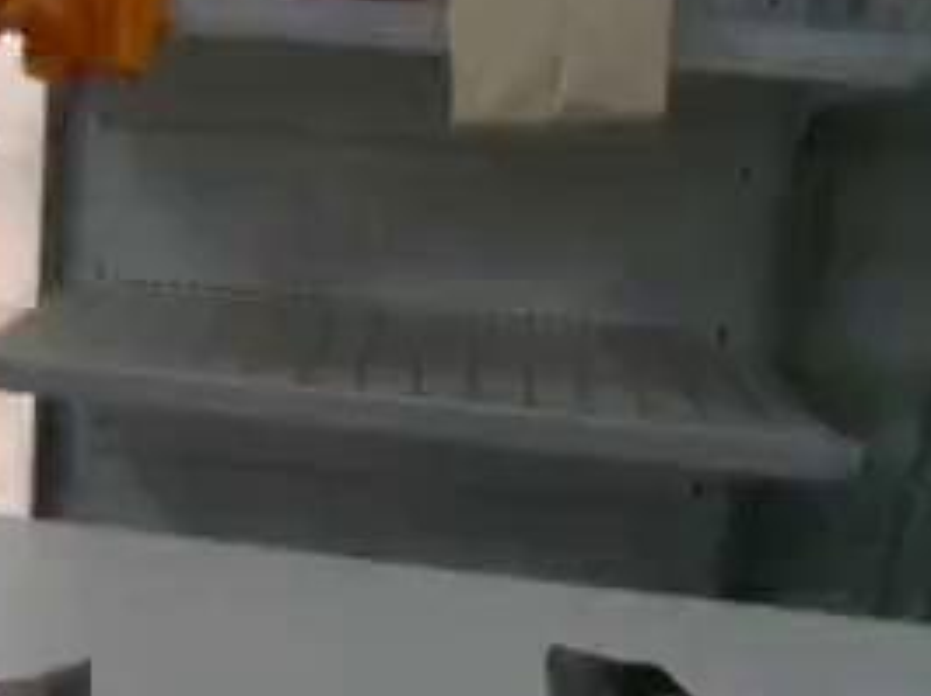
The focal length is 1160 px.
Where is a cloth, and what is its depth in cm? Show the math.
Location: (561, 12)
Edges: (449, 34), (670, 34)
Size in the image = 670 − 449 = 221 px
True size ≈ 19.3 cm
Depth = focal length × true size / size in the image = 1160 × 19.3 / 221 = 101.3 cm
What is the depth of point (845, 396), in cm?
123.2
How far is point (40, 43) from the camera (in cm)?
108.4
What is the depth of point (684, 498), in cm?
148.0
